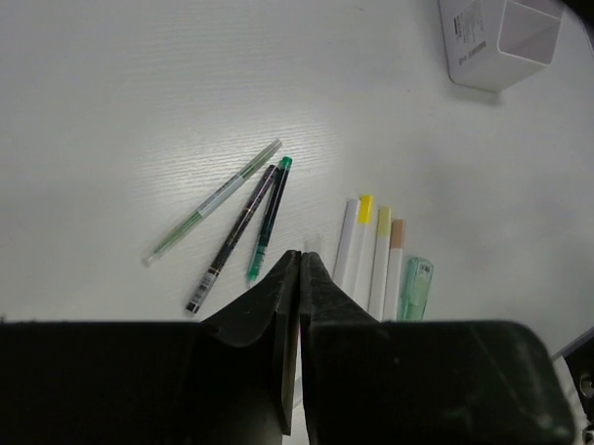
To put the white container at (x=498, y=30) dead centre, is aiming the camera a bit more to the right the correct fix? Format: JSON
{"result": "yes"}

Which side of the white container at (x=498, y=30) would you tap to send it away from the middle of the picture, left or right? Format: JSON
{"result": "left"}

